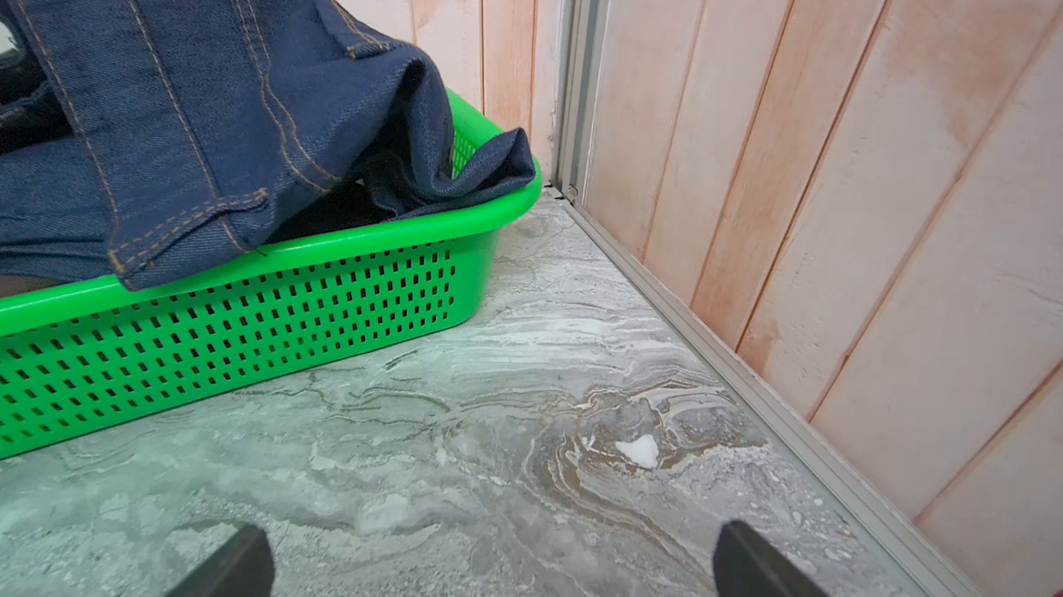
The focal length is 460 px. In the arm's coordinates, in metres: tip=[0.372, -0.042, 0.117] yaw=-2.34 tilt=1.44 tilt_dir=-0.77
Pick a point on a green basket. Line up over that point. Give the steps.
Green basket: at (184, 353)
Going straight down, the gripper lands: below the picture
Offset right in the picture ≈ -0.147 m
Offset up in the picture ≈ 0.121 m
Picture right, in the arm's axes = (cos(yaw), sin(yaw)) = (cos(-2.34), sin(-2.34)) = (-0.696, -0.718)
Picture up, in the arm's axes = (-sin(yaw), cos(yaw)) = (0.718, -0.696)
Move = offset right × picture right + offset up × picture up = -0.147 × (-0.696, -0.718) + 0.121 × (0.718, -0.696) = (0.189, 0.021) m
New position = tip + move = (0.372, -0.042) + (0.189, 0.021) = (0.561, -0.021) m
Distance to move = √(0.189² + 0.021²) = 0.190 m
Already lined up (within 0.02 m)? 0.190 ≥ 0.02, so no
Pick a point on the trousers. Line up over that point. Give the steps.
Trousers: at (163, 96)
Going straight down, the gripper lands: below the picture
Offset right in the picture ≈ -0.142 m
Offset up in the picture ≈ 0.167 m
Picture right, in the arm's axes = (cos(yaw), sin(yaw)) = (cos(-2.34), sin(-2.34)) = (-0.696, -0.718)
Picture up, in the arm's axes = (-sin(yaw), cos(yaw)) = (0.718, -0.696)
Move = offset right × picture right + offset up × picture up = -0.142 × (-0.696, -0.718) + 0.167 × (0.718, -0.696) = (0.219, -0.014) m
New position = tip + move = (0.372, -0.042) + (0.219, -0.014) = (0.591, -0.056) m
Distance to move = √(0.219² + (-0.014)²) = 0.219 m
Already lined up (within 0.02 m)? 0.219 ≥ 0.02, so no
